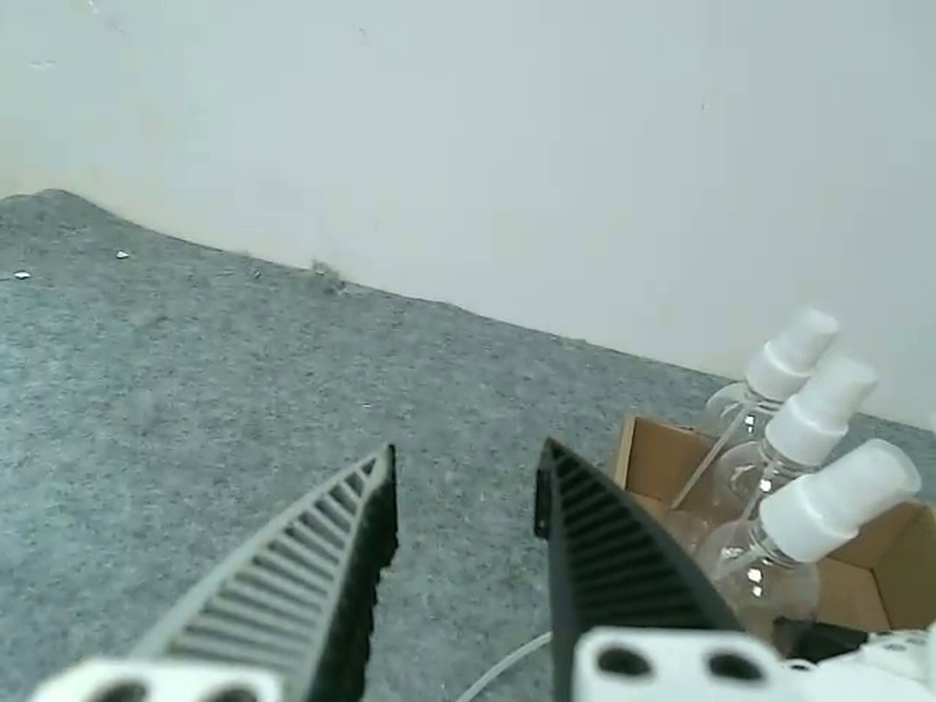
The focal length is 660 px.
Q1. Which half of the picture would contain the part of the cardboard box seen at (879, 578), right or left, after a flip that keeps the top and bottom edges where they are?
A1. left

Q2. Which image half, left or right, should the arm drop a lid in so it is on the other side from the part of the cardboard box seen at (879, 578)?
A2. left

